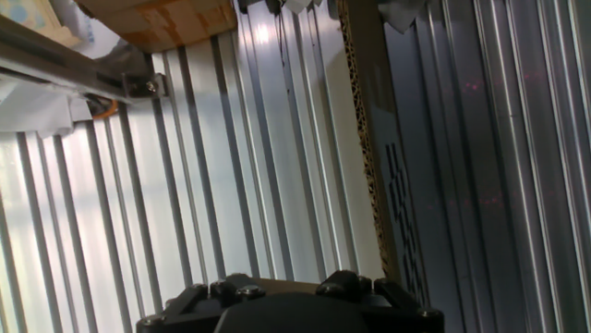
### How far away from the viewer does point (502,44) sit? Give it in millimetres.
514 millimetres

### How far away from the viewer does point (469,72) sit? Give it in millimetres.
513 millimetres

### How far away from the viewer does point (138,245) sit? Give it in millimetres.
497 millimetres

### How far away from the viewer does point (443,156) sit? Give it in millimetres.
513 millimetres

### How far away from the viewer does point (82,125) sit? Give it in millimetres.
491 millimetres

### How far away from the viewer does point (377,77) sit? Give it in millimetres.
361 millimetres

